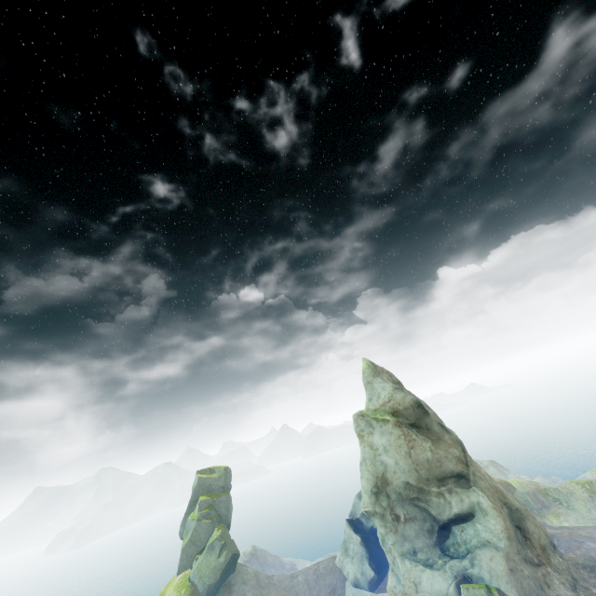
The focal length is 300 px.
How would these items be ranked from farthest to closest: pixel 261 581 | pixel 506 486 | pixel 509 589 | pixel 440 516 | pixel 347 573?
pixel 506 486, pixel 261 581, pixel 347 573, pixel 440 516, pixel 509 589

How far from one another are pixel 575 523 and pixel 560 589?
31.0 meters

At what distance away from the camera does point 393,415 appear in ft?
121

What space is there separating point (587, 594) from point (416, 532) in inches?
521

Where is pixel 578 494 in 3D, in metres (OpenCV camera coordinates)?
(45.75, 32.10, 48.56)

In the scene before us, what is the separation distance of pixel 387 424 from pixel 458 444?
26.1 ft

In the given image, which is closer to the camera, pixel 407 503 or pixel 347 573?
pixel 407 503

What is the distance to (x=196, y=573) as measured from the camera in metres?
46.0

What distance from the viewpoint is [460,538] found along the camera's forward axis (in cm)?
2953

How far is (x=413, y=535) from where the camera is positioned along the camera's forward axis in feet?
102

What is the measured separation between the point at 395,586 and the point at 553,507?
35.0m

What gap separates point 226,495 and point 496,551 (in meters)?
43.9

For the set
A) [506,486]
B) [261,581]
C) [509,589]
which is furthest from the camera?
[506,486]

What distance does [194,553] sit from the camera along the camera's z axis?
4953cm

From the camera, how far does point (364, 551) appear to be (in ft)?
146

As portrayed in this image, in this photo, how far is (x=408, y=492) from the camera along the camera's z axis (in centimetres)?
3238

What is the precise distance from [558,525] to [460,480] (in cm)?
2979

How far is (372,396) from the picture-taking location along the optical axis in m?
39.9

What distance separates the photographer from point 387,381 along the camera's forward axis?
1634 inches

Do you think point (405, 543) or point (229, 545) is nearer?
point (405, 543)

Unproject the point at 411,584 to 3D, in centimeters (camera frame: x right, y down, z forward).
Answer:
(1059, 2680, 2789)

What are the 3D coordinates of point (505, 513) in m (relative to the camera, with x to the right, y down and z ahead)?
(20.28, 21.10, 29.17)
